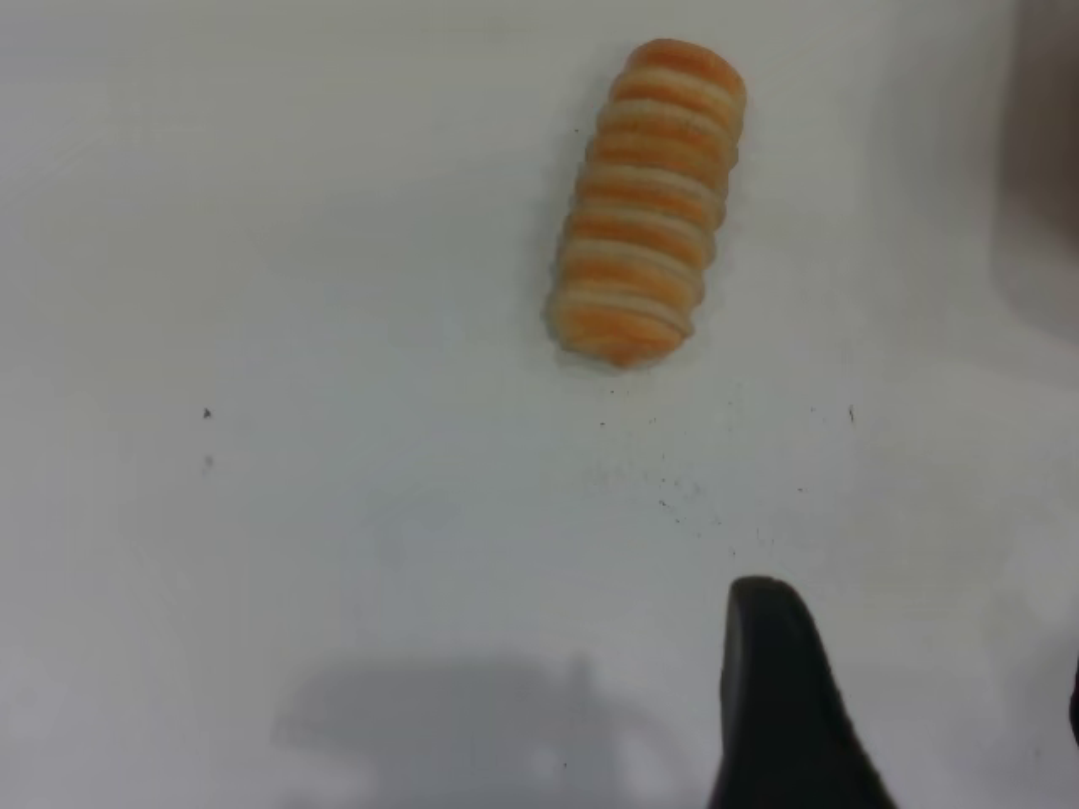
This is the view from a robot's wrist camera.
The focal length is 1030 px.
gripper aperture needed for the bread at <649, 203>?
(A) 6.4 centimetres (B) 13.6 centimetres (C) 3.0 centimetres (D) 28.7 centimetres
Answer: (A)
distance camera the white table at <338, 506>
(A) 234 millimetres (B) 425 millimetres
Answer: (B)
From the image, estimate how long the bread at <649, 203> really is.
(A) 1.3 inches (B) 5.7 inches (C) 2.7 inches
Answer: (B)
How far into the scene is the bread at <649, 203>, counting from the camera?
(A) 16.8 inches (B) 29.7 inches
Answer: (A)
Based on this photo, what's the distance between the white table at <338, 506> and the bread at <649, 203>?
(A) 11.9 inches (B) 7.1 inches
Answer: (B)
